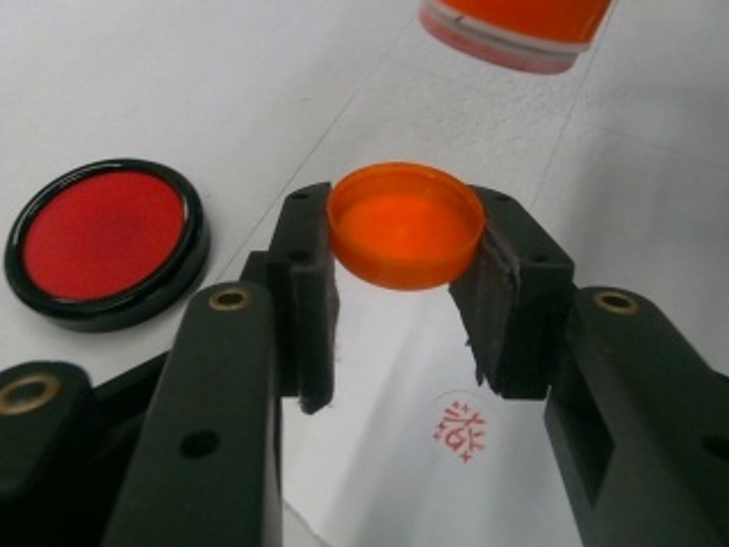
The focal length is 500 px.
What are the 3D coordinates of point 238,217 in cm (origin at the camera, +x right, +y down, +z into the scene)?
(-4.9, -2.2, 19.3)

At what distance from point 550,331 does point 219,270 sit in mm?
128

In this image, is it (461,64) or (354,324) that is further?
(461,64)

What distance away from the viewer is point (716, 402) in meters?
0.059

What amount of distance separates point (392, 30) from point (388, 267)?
0.207m

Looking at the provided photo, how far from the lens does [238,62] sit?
0.241 metres

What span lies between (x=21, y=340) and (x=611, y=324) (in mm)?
180

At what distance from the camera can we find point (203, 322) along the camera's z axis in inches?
2.88

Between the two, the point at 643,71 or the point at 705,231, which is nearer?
the point at 705,231

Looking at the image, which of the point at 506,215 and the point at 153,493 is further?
the point at 506,215

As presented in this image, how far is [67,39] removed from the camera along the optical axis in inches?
9.90

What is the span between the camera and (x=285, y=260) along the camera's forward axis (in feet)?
0.268

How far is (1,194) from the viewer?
0.654ft

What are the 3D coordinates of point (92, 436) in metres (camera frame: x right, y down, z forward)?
(-0.035, 0.021, 0.063)

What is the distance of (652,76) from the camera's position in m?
0.235

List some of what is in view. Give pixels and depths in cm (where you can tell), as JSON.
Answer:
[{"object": "red lid", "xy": [108, 242], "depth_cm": 17.2}, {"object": "orange cap", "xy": [404, 224]}]

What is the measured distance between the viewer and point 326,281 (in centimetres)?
8.3
